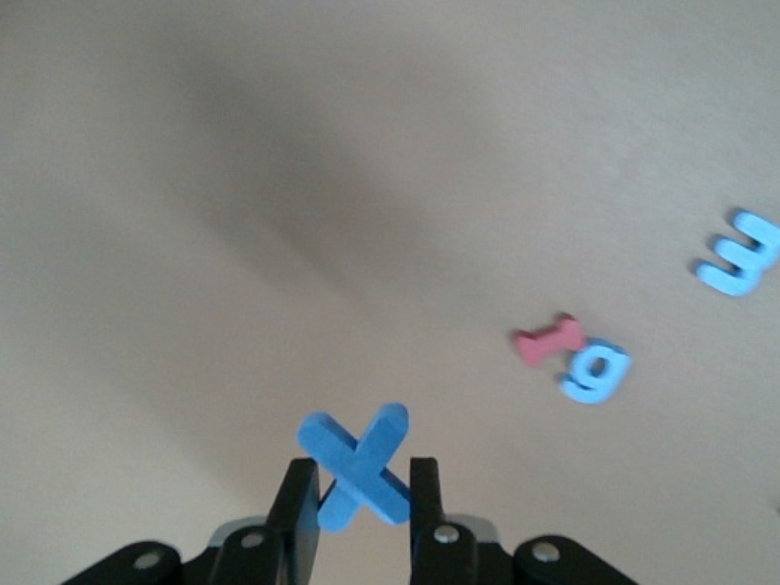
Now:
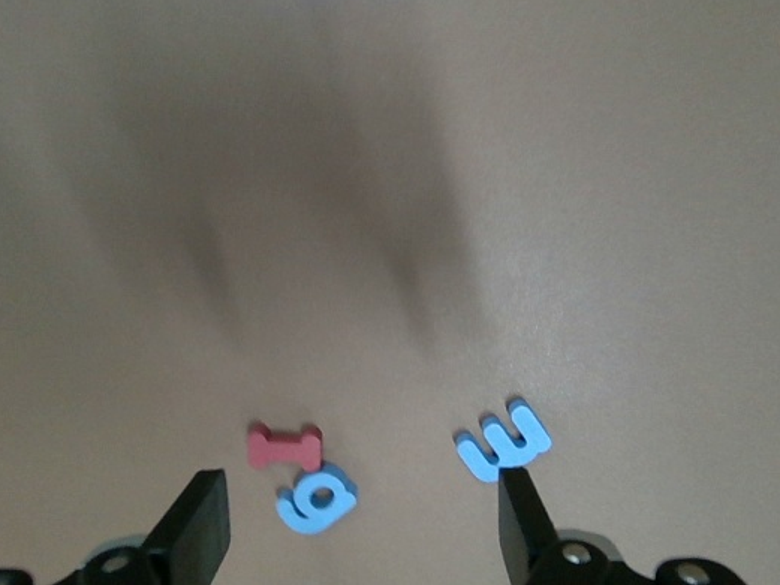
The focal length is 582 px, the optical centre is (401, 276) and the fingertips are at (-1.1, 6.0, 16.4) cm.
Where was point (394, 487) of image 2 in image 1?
[657, 334]
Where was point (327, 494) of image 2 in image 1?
[601, 363]
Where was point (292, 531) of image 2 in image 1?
[584, 404]
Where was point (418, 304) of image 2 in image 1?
[606, 169]
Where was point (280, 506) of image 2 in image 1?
[565, 388]
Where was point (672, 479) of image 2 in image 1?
out of view
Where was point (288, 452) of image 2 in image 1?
[553, 342]
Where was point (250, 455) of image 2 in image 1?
[524, 358]
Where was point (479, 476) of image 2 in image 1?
[731, 292]
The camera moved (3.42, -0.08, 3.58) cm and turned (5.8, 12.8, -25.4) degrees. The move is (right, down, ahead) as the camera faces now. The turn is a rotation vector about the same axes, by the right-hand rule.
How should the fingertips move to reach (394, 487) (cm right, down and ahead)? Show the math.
Same point in image 1: (657, 334)
Lens distortion: small
With the camera's turn undone = (657, 334) rotated by (-5.8, -12.8, 25.4) degrees = (462, 460)
Shift in x = 462 - 394 = 68 px
Pixels from centre = 462 - 401 = 61 px
Depth = (focal length * move right - pixels from centre * move ahead) / shift = (582 * 3.42 - 61 * 3.58) / 68 = (1990.44 - 218.38) / 68 = 1772.06 / 68 = 26.1 cm
Right of the camera = (x - centre x) * depth / focal length = (394 - 401) * 26.1 / 582 = -0.3 cm
Down from the camera = (y - centre y) * depth / focal length = (487 - 276) * 26.1 / 582 = 9.5 cm
Offset = (right, down, depth) - fingertips = (-0.3, 9.5, 26.1) - (-1.1, 6.0, 16.4) = (0.8, 3.5, 9.7) cm
Is that point where the fingertips would close? no
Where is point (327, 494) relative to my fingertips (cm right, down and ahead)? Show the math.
Same point in image 1: (601, 363)
Lens distortion: small
With the camera's turn undone = (601, 363) rotated by (-5.8, -12.8, 25.4) degrees = (404, 467)
Shift in x = 404 - 327 = 77 px
Pixels from centre = 404 - 401 = 3 px
Depth = (focal length * move right - pixels from centre * move ahead) / shift = (582 * 3.42 - 3 * 3.58) / 77 = (1990.44 - 10.74) / 77 = 1979.7 / 77 = 25.7 cm
Right of the camera = (x - centre x) * depth / focal length = (327 - 401) * 25.7 / 582 = -3.3 cm
Down from the camera = (y - centre y) * depth / focal length = (494 - 276) * 25.7 / 582 = 9.6 cm
Offset = (right, down, depth) - fingertips = (-3.3, 9.6, 25.7) - (-1.1, 6.0, 16.4) = (-2.2, 3.6, 9.3) cm
Is that point where the fingertips would close? no
